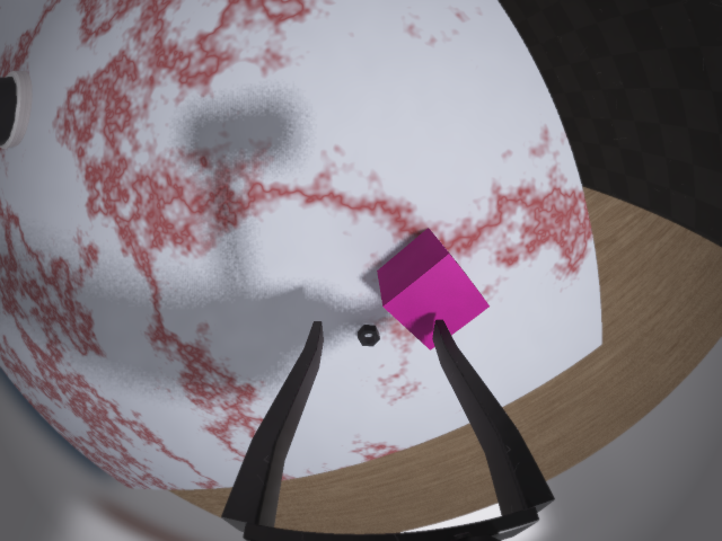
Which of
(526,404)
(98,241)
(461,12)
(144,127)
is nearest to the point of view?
(461,12)

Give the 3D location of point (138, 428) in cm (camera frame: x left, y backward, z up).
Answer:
(36.6, -32.8, -26.0)

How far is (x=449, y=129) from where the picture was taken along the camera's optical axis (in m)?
0.170

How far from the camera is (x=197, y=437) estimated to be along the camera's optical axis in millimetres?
321

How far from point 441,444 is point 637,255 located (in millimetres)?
1951

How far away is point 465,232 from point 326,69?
0.148 meters

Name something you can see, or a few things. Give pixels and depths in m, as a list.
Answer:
- nut (368, 339): 0.237 m
- cube (429, 289): 0.165 m

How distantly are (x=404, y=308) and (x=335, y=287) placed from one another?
2.64 inches

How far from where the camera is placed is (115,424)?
33.2 cm

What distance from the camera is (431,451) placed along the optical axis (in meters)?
1.950

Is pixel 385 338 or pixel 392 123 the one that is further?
pixel 385 338

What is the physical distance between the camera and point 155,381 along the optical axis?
271mm

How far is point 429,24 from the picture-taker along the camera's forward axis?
138 millimetres

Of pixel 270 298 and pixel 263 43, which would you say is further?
pixel 270 298

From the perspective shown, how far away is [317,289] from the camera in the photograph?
219 mm

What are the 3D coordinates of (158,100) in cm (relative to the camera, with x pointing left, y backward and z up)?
(14.8, -15.1, 12.4)

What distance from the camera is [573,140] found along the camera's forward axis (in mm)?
481

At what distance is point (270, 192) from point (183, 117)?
0.290ft
